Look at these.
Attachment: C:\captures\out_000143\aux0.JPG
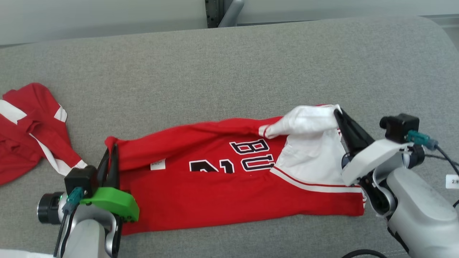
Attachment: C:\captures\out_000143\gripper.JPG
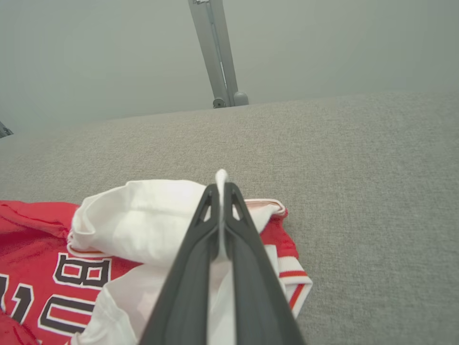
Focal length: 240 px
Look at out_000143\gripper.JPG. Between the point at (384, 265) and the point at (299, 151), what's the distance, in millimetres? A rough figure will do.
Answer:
126 mm
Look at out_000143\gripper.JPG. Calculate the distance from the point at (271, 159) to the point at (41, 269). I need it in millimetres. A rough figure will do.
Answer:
238 mm
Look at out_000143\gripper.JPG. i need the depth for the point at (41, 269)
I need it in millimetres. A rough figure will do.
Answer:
193 mm
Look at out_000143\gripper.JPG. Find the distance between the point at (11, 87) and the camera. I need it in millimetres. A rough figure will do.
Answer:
722 mm
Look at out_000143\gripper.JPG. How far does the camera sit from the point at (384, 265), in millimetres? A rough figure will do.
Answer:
159 mm
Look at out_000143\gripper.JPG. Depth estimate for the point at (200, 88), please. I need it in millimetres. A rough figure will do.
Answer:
631 mm
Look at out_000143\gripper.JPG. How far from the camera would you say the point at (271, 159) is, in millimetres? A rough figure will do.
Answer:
248 mm
